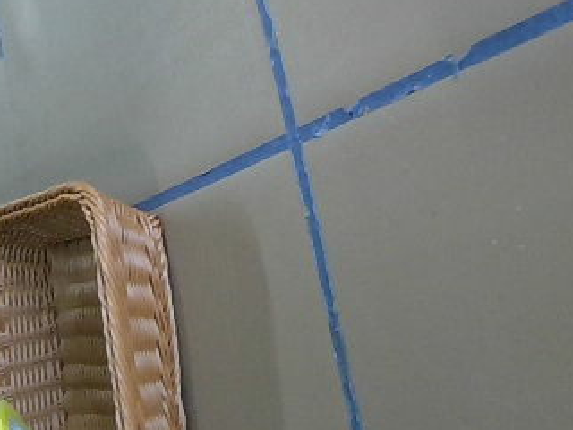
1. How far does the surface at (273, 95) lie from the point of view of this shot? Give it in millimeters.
Approx. 513 mm
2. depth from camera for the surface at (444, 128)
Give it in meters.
Approx. 0.416 m
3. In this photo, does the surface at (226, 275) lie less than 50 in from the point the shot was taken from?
Yes
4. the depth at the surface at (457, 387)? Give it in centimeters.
Approx. 42.7 cm
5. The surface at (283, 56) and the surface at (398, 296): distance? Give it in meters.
Approx. 0.162 m
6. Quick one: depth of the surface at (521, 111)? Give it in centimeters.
Approx. 38.1 cm
